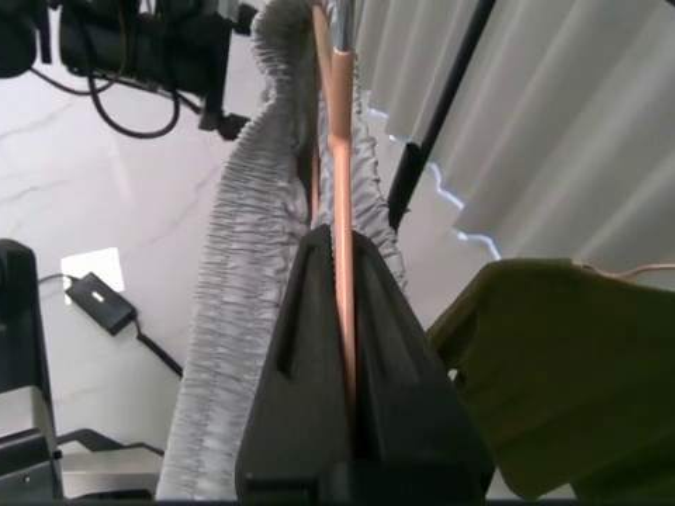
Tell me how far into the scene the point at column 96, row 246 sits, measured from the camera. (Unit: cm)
about 140.3 cm
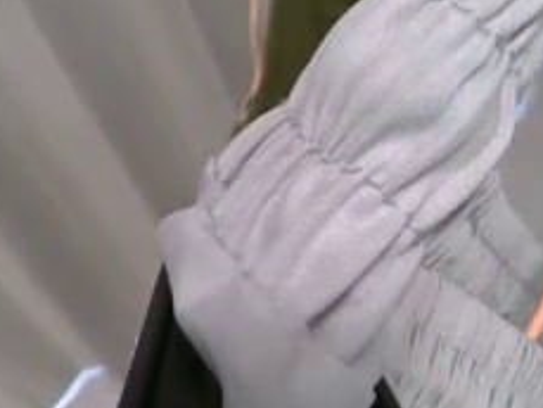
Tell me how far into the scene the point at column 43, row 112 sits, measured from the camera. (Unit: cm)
about 114.9 cm
